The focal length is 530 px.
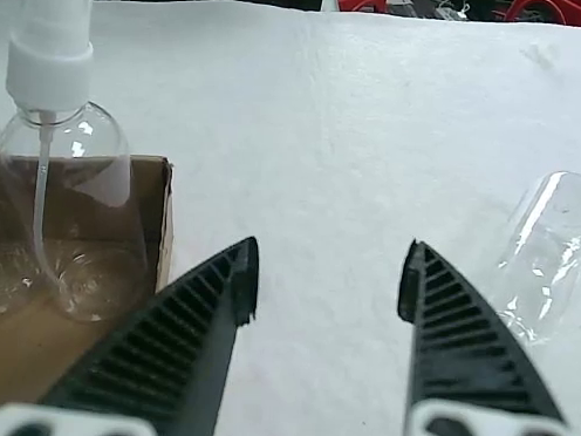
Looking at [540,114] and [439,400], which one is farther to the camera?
[540,114]

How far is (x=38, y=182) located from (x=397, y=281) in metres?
0.168

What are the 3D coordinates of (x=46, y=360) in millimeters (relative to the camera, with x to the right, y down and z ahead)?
(-96, 56, 212)

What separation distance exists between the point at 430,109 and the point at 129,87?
0.202 m

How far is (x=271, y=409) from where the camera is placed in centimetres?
21.0

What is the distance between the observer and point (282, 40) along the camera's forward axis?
15.68 inches

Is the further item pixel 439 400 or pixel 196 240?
pixel 196 240

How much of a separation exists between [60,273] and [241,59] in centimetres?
22.6

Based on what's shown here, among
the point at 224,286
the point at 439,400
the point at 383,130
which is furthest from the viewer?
the point at 383,130

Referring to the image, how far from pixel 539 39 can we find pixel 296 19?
19.7 centimetres

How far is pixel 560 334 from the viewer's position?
0.817ft

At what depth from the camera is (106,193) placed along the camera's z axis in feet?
0.577

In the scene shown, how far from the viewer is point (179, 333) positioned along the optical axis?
0.339ft

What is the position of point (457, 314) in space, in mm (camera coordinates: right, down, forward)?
(33, 19, 105)

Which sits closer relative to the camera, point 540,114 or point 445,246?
point 445,246

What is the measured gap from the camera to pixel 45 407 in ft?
0.261

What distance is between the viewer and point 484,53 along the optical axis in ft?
1.331

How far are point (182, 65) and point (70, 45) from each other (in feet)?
0.780

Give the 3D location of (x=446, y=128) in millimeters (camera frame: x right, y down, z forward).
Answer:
(103, -59, 347)

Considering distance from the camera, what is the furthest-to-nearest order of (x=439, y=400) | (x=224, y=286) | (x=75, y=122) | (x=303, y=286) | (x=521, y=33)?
(x=521, y=33), (x=303, y=286), (x=75, y=122), (x=224, y=286), (x=439, y=400)

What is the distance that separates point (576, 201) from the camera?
0.312m

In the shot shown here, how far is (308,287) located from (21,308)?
0.125 metres

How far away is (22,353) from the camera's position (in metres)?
0.212
